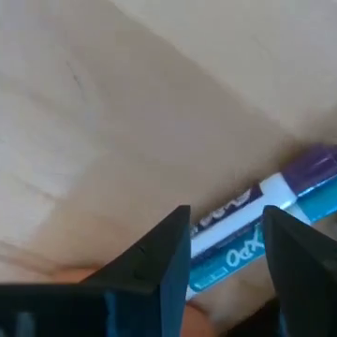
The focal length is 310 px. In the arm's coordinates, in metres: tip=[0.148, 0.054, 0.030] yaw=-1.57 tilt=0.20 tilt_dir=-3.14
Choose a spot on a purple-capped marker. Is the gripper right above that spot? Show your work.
Purple-capped marker: pixel (281, 195)
Where the gripper would land: (225, 156)
Error right in the picture ~ 0.027 m
Error up in the picture ~ -0.015 m
Picture right, in the arm's axes = (cos(yaw), sin(yaw)) = (cos(-1.57), sin(-1.57)) = (0.001, -1.000)
Picture up, in the arm's axes = (-sin(yaw), cos(yaw)) = (1.000, 0.001)
Move = error right * picture right + error up * picture up = 0.027 * (0.001, -1.000) + (-0.015) * (1.000, 0.001) = (-0.015, -0.027) m
Target = tip + move = (0.148, 0.054) + (-0.015, -0.027) = (0.133, 0.027) m
Distance to move = sqrt((-0.015)**2 + (-0.027)**2) = 0.031 m
Lined up (within 0.02 m)? 0.031 >= 0.02, so no
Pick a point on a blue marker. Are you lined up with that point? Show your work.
Blue marker: pixel (323, 199)
Where the gripper would land: (225, 156)
Error right in the picture ~ 0.046 m
Error up in the picture ~ -0.015 m
Picture right, in the arm's axes = (cos(yaw), sin(yaw)) = (cos(-1.57), sin(-1.57)) = (0.001, -1.000)
Picture up, in the arm's axes = (-sin(yaw), cos(yaw)) = (1.000, 0.001)
Move = error right * picture right + error up * picture up = 0.046 * (0.001, -1.000) + (-0.015) * (1.000, 0.001) = (-0.015, -0.046) m
Target = tip + move = (0.148, 0.054) + (-0.015, -0.046) = (0.133, 0.008) m
Distance to move = sqrt((-0.015)**2 + (-0.046)**2) = 0.048 m
Lined up (within 0.02 m)? 0.048 >= 0.02, so no
